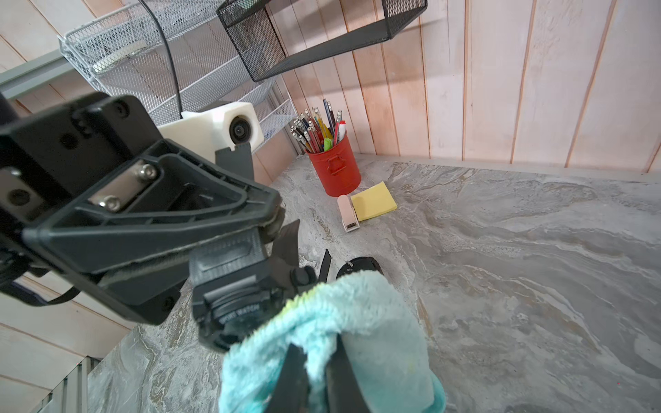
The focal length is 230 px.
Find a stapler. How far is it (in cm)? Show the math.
Pixel: (347, 214)
Endpoints: (342, 195), (353, 230)
Size in the image = √((353 − 342)² + (230 − 195)²) = 37 px
Real size ≈ 7.0 cm
Depth = focal length × real size / size in the image = 230 × 7.0 / 37 = 43.5 cm
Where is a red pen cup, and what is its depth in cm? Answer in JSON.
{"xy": [334, 168], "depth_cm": 49.3}
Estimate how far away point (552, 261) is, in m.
0.28
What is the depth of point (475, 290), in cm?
29.2
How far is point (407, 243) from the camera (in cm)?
37.9
